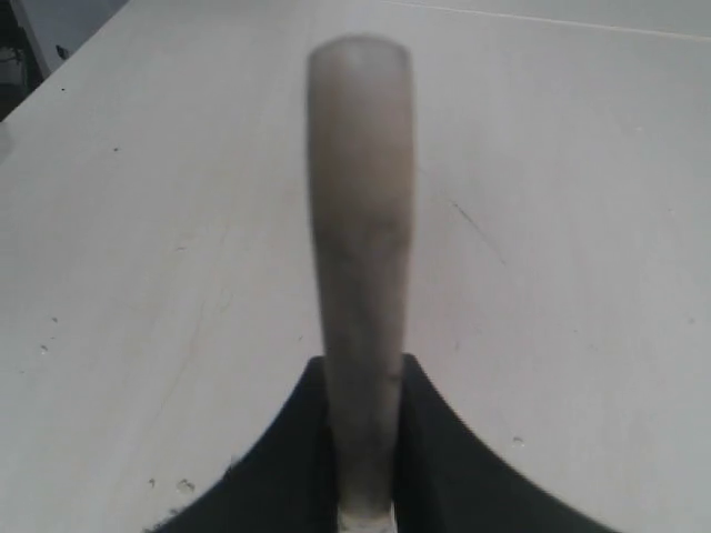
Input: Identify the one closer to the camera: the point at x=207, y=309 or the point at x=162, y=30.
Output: point at x=207, y=309
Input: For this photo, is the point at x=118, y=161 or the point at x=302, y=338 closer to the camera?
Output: point at x=302, y=338
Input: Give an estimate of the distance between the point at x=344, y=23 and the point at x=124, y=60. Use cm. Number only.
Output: 22.2
